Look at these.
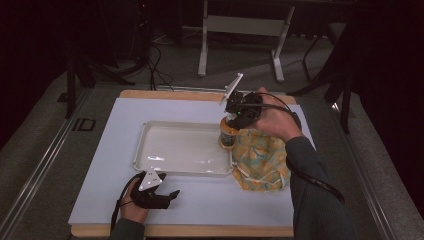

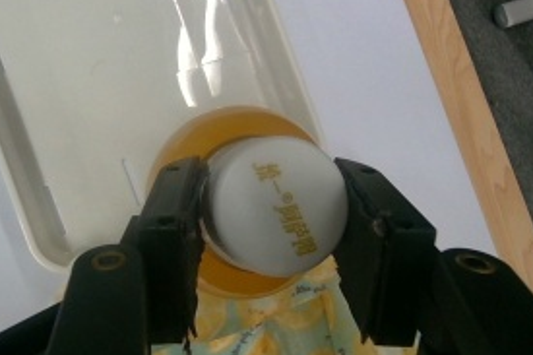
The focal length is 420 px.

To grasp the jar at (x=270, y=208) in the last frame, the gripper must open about 0.031 m.
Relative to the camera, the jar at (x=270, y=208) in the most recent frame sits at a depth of 0.088 m.
